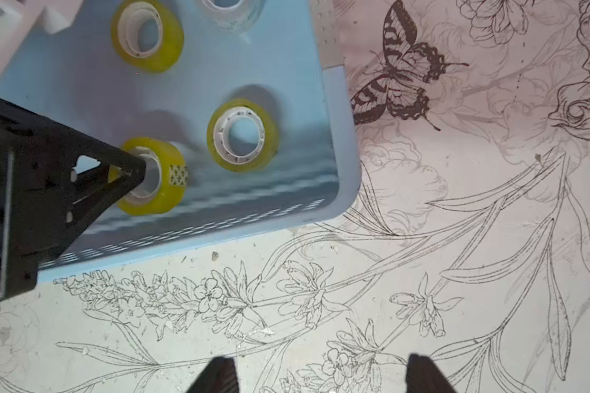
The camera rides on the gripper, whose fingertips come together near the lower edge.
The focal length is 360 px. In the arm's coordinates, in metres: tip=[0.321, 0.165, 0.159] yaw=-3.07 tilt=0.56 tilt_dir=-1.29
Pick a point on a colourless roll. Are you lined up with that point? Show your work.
Colourless roll: at (253, 3)
Going straight down, the gripper lands at: (350, 276)
Error right in the picture: about -0.068 m
Error up in the picture: about 0.175 m
Picture right, in the arm's axes = (cos(yaw), sin(yaw)) = (cos(-3.07), sin(-3.07)) = (-0.997, -0.072)
Picture up, in the arm's axes = (-sin(yaw), cos(yaw)) = (0.072, -0.997)
Move = error right * picture right + error up * picture up = -0.068 * (-0.997, -0.072) + 0.175 * (0.072, -0.997) = (0.080, -0.170) m
Goal = tip + move = (0.321, 0.165) + (0.080, -0.170) = (0.401, -0.005) m
Distance to move = sqrt(0.080^2 + (-0.170)^2) = 0.188 m
Lined up (within 0.02 m)? 0.188 >= 0.02, so no
